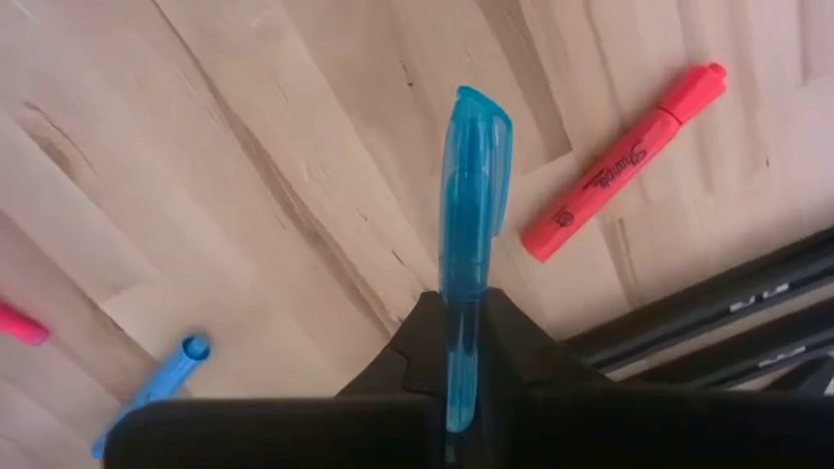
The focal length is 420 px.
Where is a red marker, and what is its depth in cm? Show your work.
Pixel: (624, 162)
Edge pixels: (613, 146), (637, 172)
Size in the image = √((637 - 613)² + (172 - 146)²) = 35 px
Real size ≈ 1.7 cm
Depth = focal length · real size / size in the image = 420 · 1.7 / 35 = 20.4 cm
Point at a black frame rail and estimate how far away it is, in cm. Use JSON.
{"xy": [730, 313], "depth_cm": 24.8}
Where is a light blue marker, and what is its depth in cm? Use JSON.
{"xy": [472, 196], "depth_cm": 9.7}
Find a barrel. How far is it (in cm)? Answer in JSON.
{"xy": [463, 298], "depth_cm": 9.8}
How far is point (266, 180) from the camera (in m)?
0.217
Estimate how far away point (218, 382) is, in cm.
27.4
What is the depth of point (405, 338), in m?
0.076
